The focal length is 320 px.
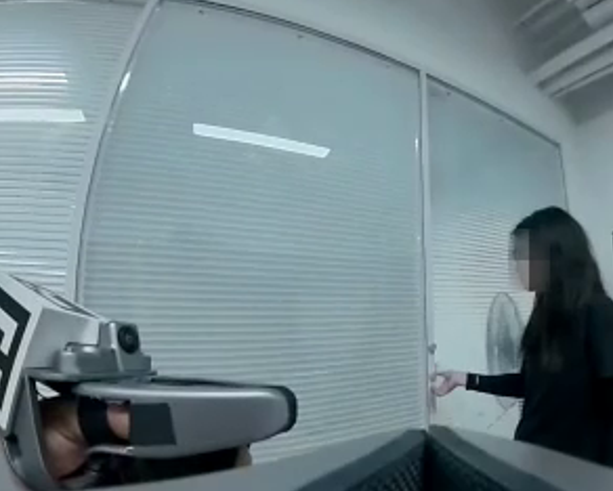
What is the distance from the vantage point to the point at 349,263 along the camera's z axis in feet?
3.252

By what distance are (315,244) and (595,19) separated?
1750mm

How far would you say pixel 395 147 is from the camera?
43.65 inches

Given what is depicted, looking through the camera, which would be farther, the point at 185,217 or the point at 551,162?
the point at 551,162

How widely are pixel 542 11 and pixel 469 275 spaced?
174.7 centimetres

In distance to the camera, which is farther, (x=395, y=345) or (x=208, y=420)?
(x=395, y=345)

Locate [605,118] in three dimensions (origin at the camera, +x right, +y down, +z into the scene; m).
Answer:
(1.719, -0.865, 1.292)

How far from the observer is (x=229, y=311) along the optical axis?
0.890 m

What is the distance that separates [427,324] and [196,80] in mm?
1087

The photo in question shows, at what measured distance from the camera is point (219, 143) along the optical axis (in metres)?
0.968

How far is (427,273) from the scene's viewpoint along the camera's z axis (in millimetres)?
1040

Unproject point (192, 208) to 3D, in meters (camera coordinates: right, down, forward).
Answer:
(-0.317, -0.101, 0.919)

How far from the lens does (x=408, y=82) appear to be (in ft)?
3.880

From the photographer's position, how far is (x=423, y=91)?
1.187 m

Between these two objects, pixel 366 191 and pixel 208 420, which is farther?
pixel 366 191

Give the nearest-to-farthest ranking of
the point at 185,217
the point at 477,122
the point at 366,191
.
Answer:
1. the point at 185,217
2. the point at 366,191
3. the point at 477,122

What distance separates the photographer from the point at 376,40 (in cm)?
116.3

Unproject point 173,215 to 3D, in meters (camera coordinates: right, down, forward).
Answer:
(-0.365, -0.084, 0.905)

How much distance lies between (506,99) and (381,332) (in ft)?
4.405

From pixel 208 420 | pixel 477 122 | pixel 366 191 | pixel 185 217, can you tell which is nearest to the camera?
pixel 208 420

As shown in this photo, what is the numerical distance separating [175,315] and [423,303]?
0.761m

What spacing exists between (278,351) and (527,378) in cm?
68.9

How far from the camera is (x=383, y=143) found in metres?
1.099
